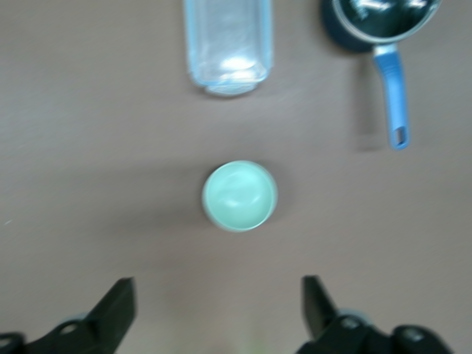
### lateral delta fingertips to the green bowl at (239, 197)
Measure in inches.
right: 0.7 inches

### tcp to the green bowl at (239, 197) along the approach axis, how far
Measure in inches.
16.6 inches

